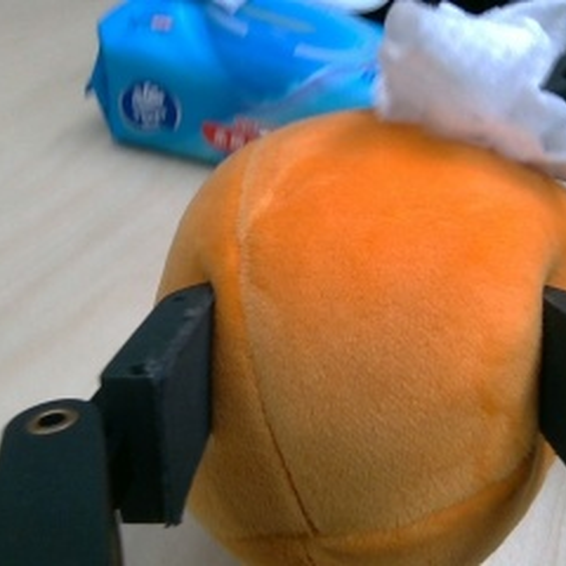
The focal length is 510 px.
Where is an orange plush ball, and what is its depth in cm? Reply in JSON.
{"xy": [380, 343], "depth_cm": 7.8}
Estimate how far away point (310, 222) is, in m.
0.08
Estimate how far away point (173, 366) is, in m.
0.07
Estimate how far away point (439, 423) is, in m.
0.08
